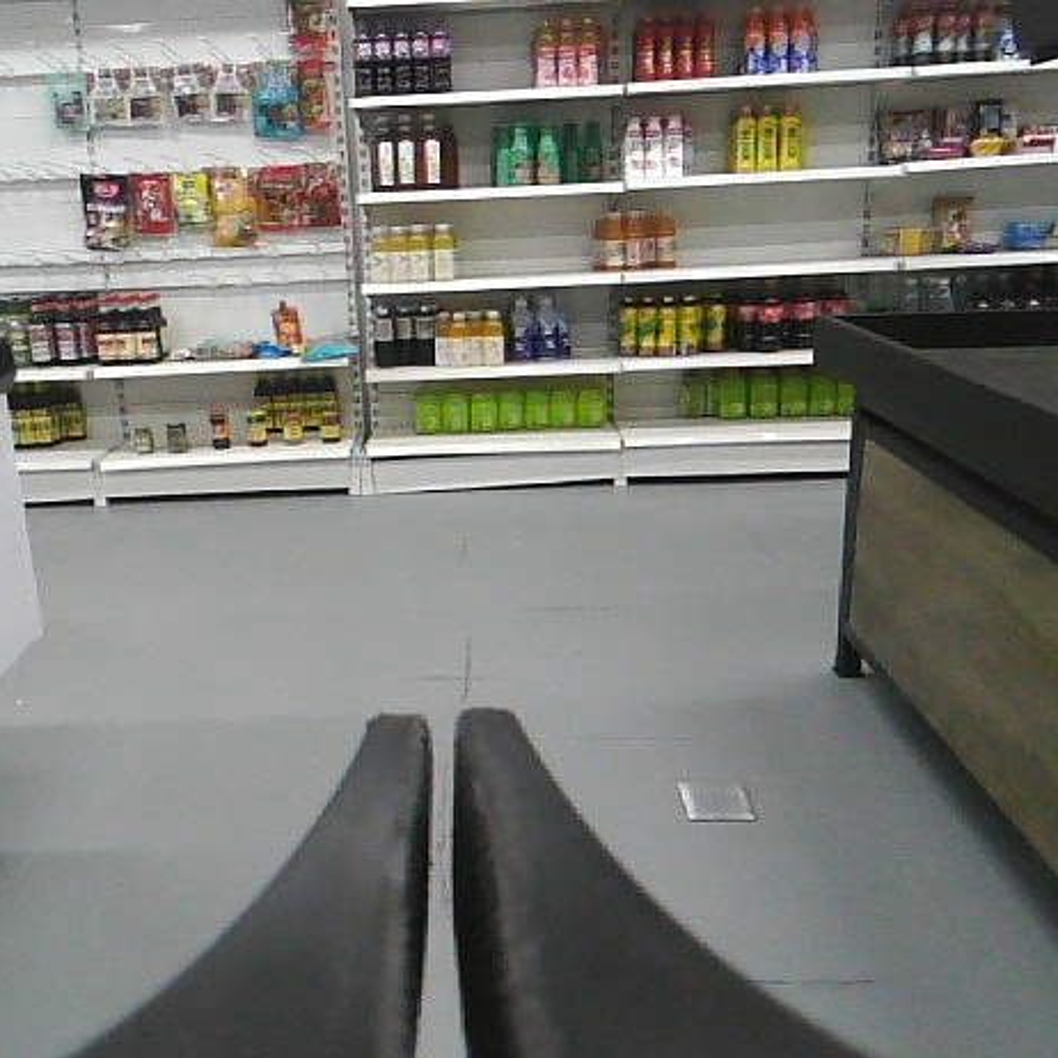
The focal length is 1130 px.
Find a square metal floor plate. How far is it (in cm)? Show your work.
Location: (706, 800)
Edge pixels: (683, 801), (749, 801)
Size in the image = 749 − 683 = 66 px
Physical size ≈ 11.1 cm
Distance = focal length × physical size ÷ size in the image = 1130 × 11.1 ÷ 66 = 190.0 cm
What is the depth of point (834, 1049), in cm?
6.4
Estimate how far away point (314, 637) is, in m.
2.701
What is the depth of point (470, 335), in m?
3.839
